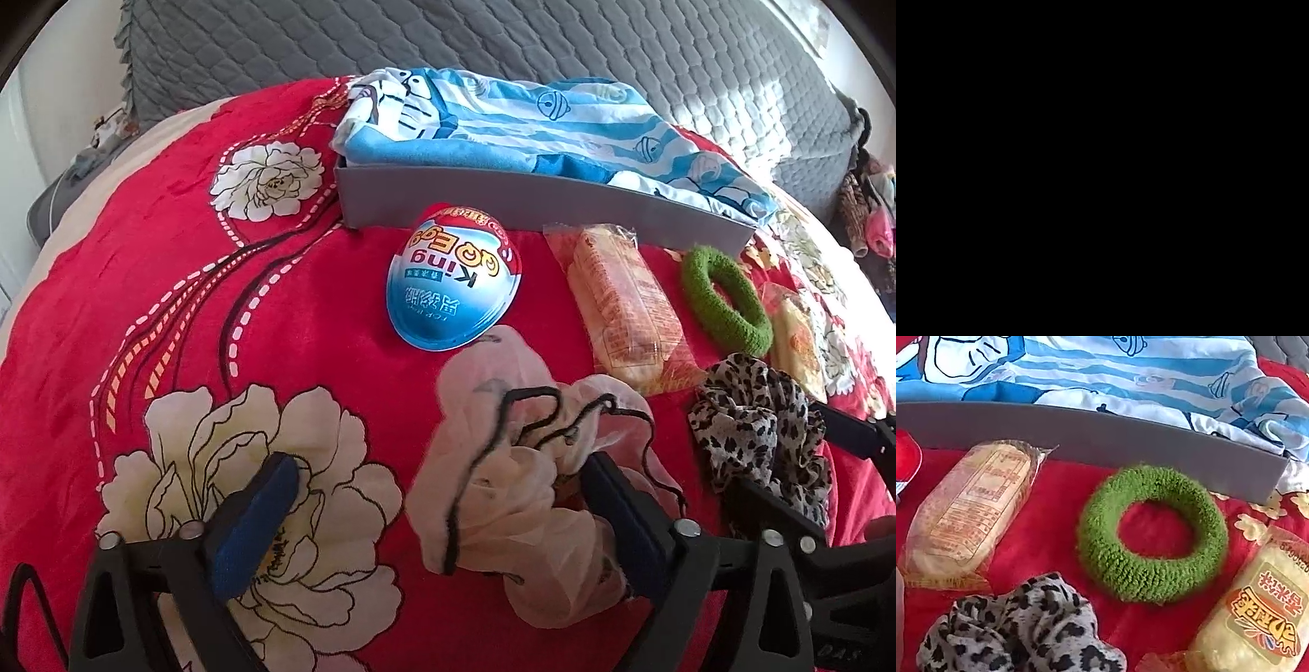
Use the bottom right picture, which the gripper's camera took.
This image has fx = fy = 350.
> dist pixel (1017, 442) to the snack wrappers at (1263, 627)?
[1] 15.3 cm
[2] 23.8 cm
1
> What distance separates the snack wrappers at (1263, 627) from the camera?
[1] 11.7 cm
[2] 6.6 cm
1
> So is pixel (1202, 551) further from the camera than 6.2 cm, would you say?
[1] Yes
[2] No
1
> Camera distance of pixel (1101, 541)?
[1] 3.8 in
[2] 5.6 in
2
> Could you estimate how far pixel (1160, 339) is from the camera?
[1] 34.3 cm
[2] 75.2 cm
1
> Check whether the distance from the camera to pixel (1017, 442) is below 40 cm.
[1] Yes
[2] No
1
